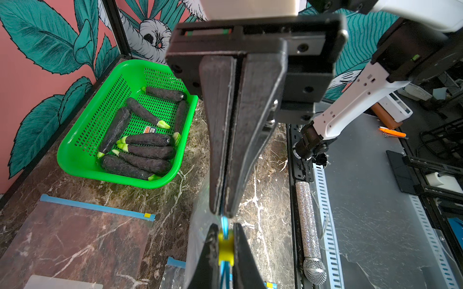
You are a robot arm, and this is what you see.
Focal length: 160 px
[request] Would swinging the camera left bring the dark eggplant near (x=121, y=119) closer to the middle of the image?
A: no
B: yes
[reply] B
[request] Suppose the planner mirrors the frame horizontally. Which side, left or right, holds the dark eggplant?
A: right
B: left
[reply] A
